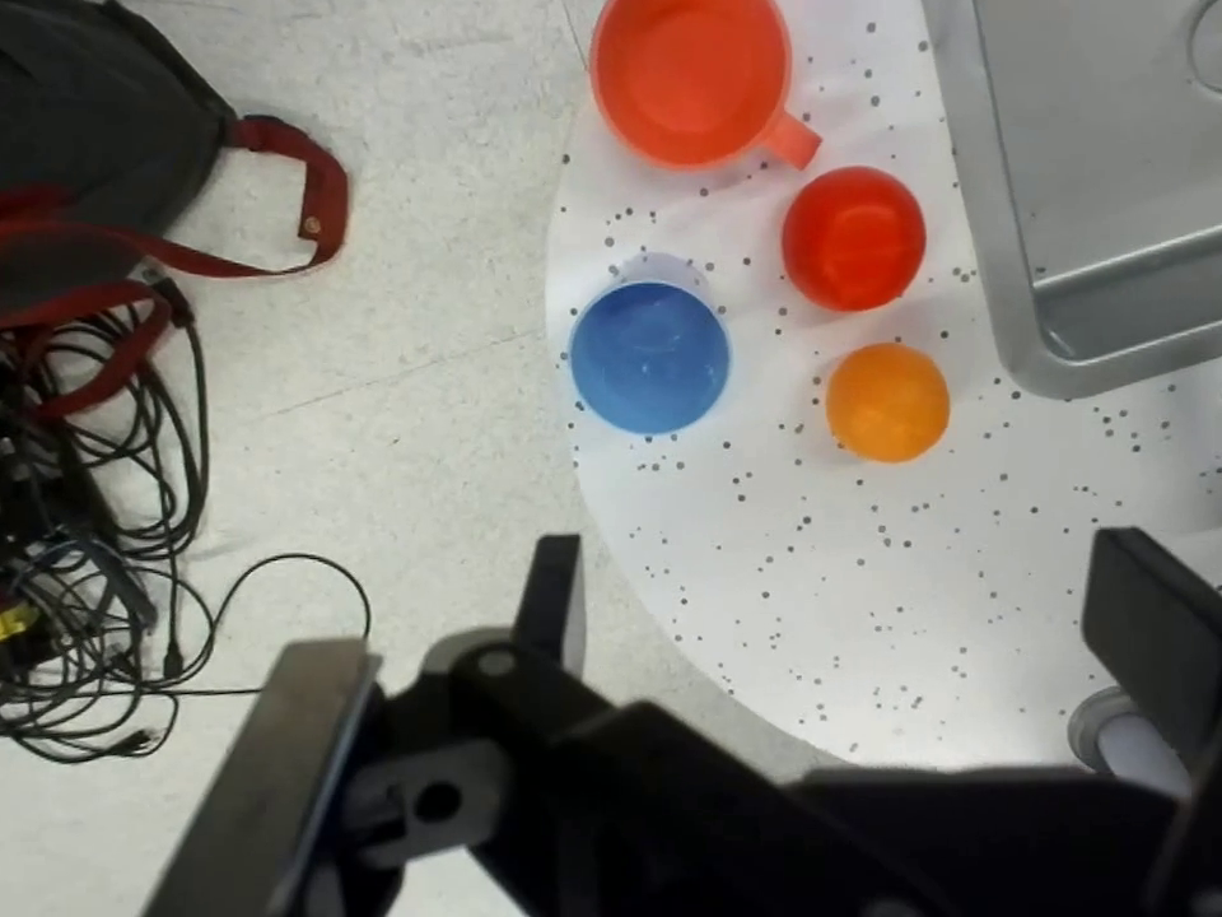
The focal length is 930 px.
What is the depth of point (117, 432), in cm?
95.6
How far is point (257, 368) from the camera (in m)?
0.926
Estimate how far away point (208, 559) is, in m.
1.014
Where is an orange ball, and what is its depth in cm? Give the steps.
Location: (889, 390)
Opposite edges: (826, 403), (950, 403)
Span in the image = 950 - 826 = 124 px
True span ≈ 4.1 cm
Distance = focal length · true span / span in the image = 930 · 4.1 / 124 = 30.7 cm
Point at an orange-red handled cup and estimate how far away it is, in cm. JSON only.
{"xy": [690, 55], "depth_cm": 30.0}
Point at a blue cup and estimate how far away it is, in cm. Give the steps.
Location: (651, 339)
Opposite edges: (596, 413), (708, 294)
Span in the image = √((708 - 596)² + (413 - 294)²) = 163 px
True span ≈ 4.9 cm
Distance = focal length · true span / span in the image = 930 · 4.9 / 163 = 28.0 cm
